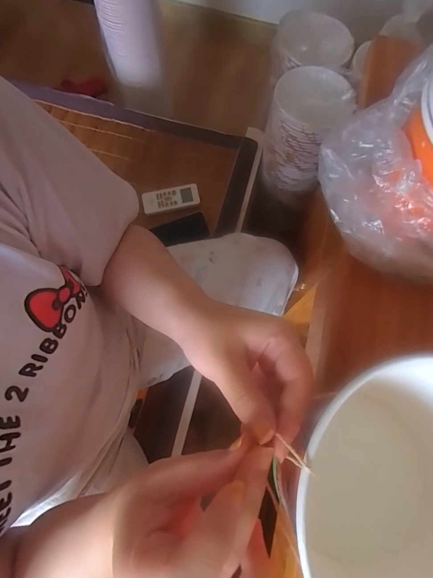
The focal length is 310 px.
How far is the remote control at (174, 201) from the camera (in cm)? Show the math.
Opposite edges: (142, 205), (198, 193)
Actual size across the line of sight: about 13.5 cm
Apparent size = sqrt((198 - 142)^2 + (205 - 193)^2) = 57 px
Depth = focal length * actual size / apparent size = 310 * 13.5 / 57 = 73.4 cm
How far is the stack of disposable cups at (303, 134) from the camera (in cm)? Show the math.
Opposite edges: (331, 69), (268, 184)
Actual size across the line of sight: about 30.8 cm
Apparent size = sqrt((331 - 268)^2 + (184 - 69)^2) = 131 px
Depth = focal length * actual size / apparent size = 310 * 30.8 / 131 = 72.9 cm
